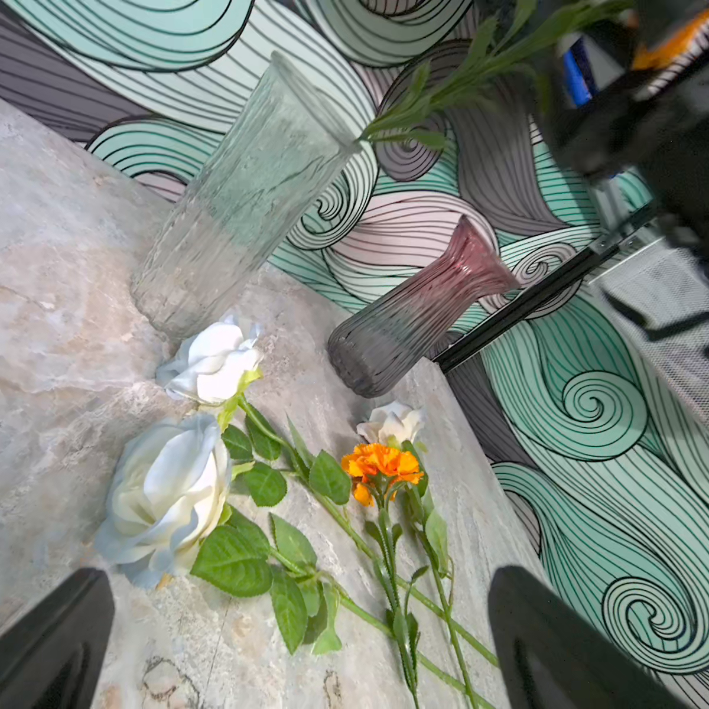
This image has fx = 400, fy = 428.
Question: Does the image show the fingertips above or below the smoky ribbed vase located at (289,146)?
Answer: below

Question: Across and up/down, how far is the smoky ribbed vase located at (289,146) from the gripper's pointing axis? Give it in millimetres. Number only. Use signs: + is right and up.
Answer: -6, 88

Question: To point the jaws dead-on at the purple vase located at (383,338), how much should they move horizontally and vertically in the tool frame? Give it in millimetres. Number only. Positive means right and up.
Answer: 102, -105

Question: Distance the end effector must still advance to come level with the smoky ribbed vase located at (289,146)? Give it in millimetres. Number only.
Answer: 220

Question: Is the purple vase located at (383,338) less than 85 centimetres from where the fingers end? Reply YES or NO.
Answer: YES

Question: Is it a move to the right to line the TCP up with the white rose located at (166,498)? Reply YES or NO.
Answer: NO

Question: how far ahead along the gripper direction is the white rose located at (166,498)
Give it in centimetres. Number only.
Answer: 8.4

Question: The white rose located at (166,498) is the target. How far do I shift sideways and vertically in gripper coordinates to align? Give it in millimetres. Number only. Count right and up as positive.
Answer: -65, -56

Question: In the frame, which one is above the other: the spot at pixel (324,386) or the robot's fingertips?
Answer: the spot at pixel (324,386)

